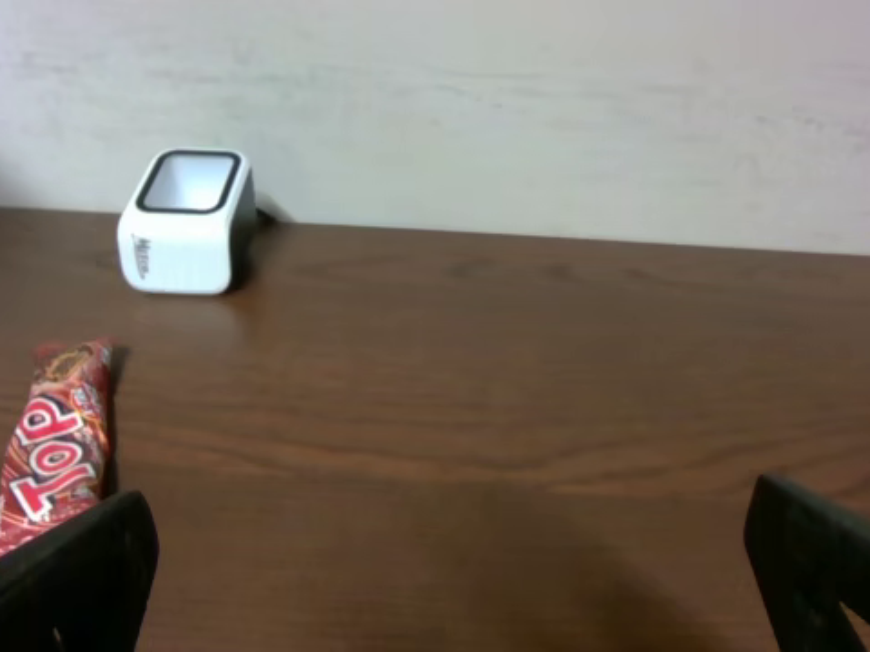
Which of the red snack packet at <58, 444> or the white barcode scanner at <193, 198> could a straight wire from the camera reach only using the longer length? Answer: the white barcode scanner
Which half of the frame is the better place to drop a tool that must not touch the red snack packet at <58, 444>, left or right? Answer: right
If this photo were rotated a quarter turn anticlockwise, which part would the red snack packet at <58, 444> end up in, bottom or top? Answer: bottom
